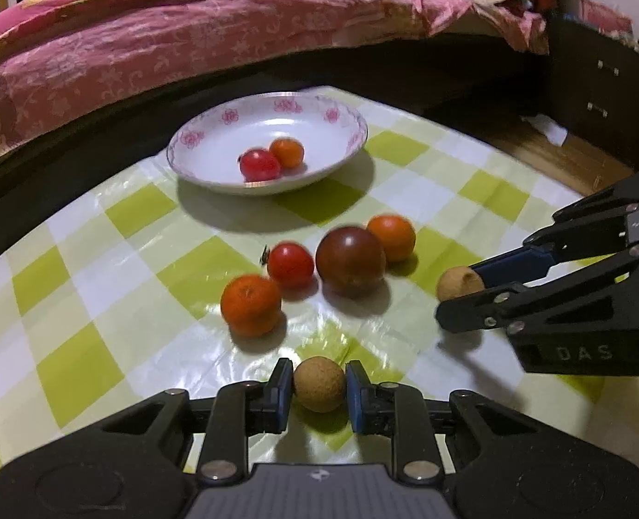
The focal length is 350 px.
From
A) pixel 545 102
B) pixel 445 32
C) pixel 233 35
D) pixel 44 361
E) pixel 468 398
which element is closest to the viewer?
pixel 468 398

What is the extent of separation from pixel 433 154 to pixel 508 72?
0.90 meters

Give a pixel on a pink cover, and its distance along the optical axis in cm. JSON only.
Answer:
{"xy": [178, 36], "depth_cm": 30.1}

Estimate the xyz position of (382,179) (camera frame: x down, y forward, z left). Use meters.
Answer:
(-0.072, 0.298, -0.055)

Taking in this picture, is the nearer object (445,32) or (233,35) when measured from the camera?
(233,35)

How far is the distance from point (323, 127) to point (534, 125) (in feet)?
3.96

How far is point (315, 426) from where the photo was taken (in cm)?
15.4

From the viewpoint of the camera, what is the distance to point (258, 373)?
0.17 metres

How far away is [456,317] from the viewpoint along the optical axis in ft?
0.54

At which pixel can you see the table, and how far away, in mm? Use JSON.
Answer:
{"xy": [86, 290], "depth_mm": 213}

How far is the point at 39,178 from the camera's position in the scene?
0.26m

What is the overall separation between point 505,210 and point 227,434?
0.921 feet

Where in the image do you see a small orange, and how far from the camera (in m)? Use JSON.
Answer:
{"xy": [287, 153], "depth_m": 0.285}

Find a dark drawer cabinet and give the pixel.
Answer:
(604, 87)

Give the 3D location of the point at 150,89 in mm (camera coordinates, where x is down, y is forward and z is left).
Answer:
(-191, 314, 184)

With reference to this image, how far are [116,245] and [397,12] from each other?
1.832 feet

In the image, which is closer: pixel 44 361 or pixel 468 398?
pixel 468 398

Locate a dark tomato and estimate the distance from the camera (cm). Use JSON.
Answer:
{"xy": [350, 260], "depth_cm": 18.9}

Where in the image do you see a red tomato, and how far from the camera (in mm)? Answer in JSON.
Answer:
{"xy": [259, 164], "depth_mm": 270}

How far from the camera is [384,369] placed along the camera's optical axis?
0.577 ft

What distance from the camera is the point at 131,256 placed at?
23.7cm

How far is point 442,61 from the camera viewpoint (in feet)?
2.04

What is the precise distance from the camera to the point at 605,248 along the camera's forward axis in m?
0.12
